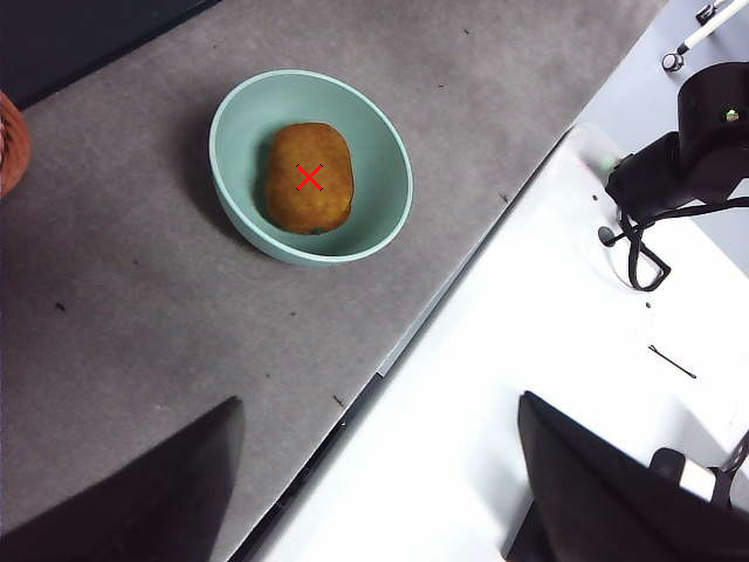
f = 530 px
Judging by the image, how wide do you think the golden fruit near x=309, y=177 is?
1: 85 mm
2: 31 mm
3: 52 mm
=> 3
